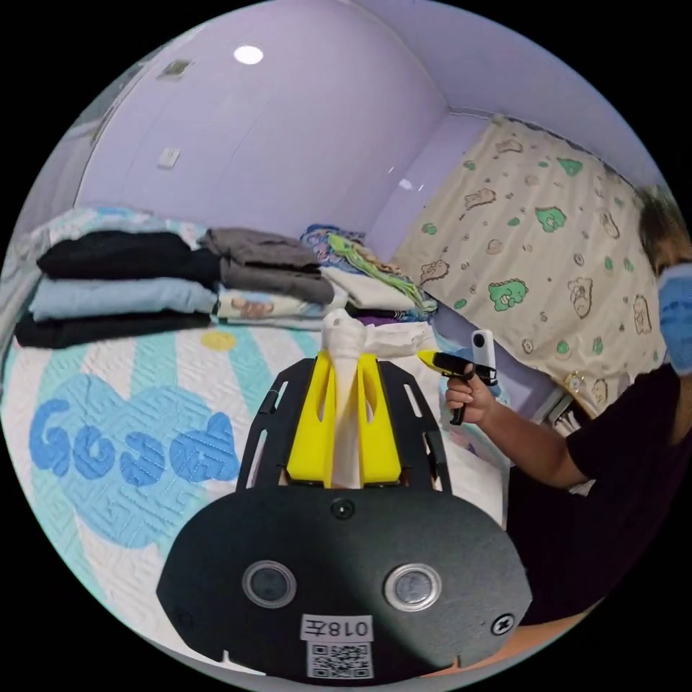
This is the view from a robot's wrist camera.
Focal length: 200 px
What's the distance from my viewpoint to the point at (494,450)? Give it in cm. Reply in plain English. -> In camera coordinates, the point at (494,450) has a depth of 42.5cm.
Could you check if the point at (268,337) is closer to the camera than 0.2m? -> no
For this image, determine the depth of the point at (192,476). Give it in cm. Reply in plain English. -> The depth of the point at (192,476) is 12.9cm.
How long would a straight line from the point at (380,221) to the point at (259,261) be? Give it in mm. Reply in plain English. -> The direct distance between the point at (380,221) and the point at (259,261) works out to 1581mm.
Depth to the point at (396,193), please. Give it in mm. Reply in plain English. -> From the lens, the point at (396,193) is about 1424mm away.
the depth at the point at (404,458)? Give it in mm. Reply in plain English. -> The distance between the lens and the point at (404,458) is 65mm.
